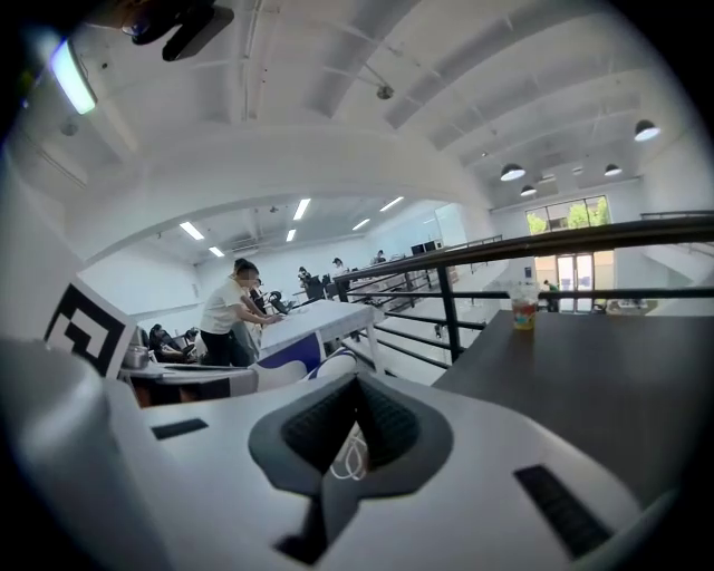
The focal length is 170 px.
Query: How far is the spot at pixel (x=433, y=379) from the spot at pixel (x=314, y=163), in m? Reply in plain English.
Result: Looks like 2.91 m.
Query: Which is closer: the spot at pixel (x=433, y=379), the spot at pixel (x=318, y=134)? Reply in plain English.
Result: The spot at pixel (x=433, y=379) is closer to the camera.
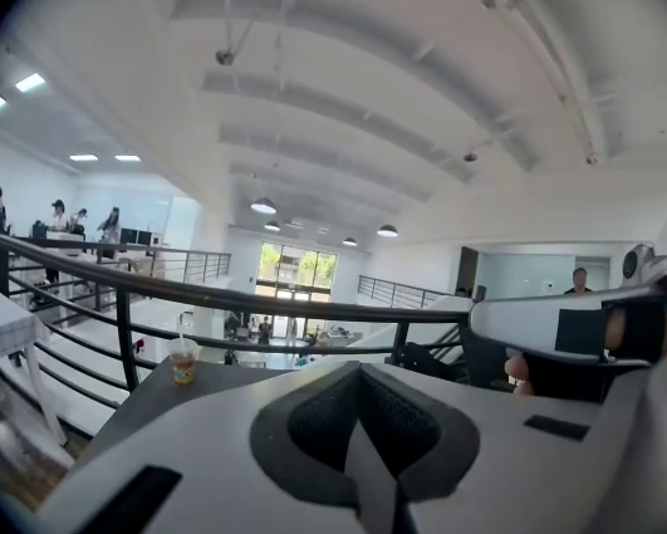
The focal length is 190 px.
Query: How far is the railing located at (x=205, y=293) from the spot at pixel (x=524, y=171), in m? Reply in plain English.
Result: Looks like 5.08 m.
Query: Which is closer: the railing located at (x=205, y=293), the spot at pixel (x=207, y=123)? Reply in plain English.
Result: The railing located at (x=205, y=293) is closer to the camera.
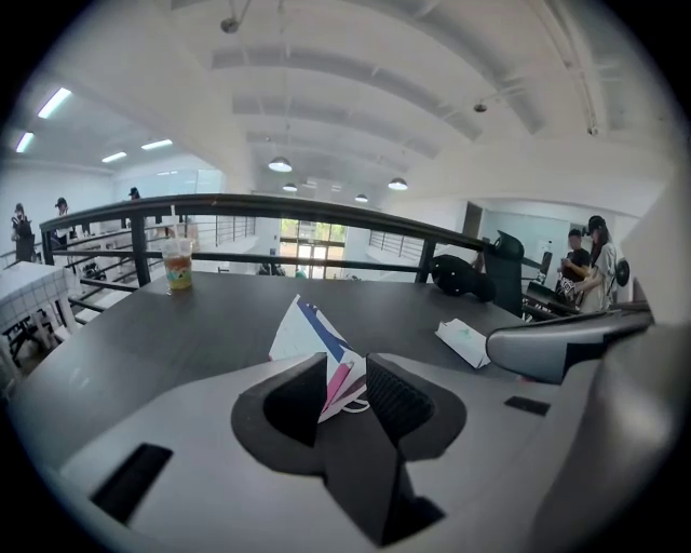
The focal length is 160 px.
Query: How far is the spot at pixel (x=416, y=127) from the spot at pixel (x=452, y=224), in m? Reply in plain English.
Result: Looks like 2.78 m.
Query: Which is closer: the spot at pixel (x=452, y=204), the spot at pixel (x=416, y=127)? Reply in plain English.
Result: The spot at pixel (x=416, y=127) is closer to the camera.
